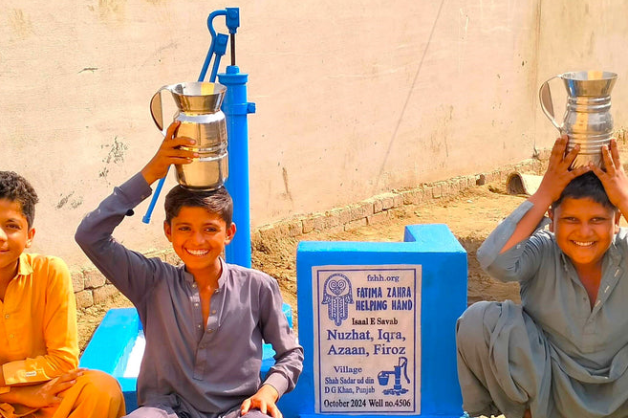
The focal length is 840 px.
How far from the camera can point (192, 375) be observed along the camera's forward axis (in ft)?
8.70

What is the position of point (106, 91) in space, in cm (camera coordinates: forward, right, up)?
(480, -119, 67)

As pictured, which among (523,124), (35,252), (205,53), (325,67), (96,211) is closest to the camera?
(96,211)

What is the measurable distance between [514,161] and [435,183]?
1617 millimetres

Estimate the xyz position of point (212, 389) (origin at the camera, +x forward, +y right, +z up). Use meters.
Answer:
(2.64, -0.32, -0.57)

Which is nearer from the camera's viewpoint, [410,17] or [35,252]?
[35,252]

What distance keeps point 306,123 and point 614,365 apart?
149 inches

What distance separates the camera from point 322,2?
6268 mm

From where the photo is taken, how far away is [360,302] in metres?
3.17

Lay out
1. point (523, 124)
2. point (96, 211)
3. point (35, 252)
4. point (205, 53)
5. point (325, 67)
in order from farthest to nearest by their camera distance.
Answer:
point (523, 124)
point (325, 67)
point (205, 53)
point (35, 252)
point (96, 211)

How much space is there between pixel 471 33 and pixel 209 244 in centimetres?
598

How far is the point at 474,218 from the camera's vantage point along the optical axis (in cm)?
734

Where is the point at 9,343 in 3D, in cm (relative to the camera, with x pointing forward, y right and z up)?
(272, -99, -44)

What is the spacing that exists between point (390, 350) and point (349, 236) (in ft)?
11.7

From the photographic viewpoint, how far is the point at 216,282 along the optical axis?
273 cm

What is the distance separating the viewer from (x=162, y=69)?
5.10m

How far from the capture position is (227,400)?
105 inches

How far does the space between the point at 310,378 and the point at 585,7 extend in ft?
27.3

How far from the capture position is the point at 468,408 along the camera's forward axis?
3038 mm

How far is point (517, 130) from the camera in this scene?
29.8ft

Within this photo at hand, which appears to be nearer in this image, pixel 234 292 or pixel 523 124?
pixel 234 292

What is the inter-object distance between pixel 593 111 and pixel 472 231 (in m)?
4.23

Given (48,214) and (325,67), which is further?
(325,67)
